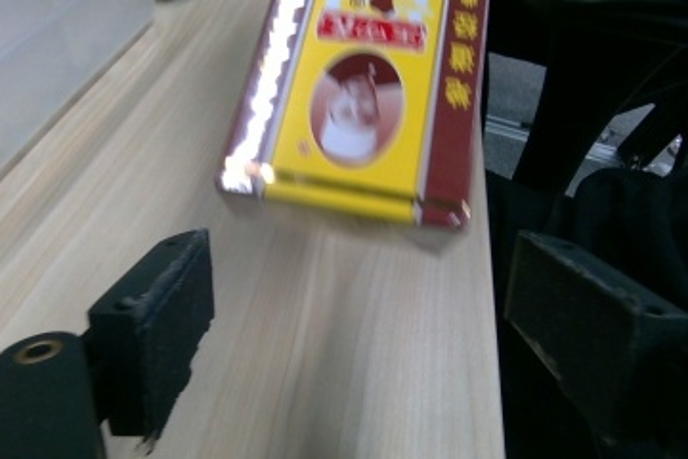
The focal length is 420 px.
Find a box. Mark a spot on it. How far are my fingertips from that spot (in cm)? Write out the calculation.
Where the fingertips would meet: pixel (360, 257), depth ≈ 11.4 cm
Box: pixel (350, 138), depth ≈ 10.8 cm
Ahead = object depth − fingertip depth = 10.8 − 11.4 = -0.6 cm
Right of the fingertips ≈ -0.3 cm
Down from the fingertips ≈ -3.1 cm
Total distance = √(ahead² + right² + down²) = √((-0.6)² + (-0.3)² + (-3.1)²) = 3.2 cm
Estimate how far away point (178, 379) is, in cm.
7.7
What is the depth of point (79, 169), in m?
0.199
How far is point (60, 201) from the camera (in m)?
0.186
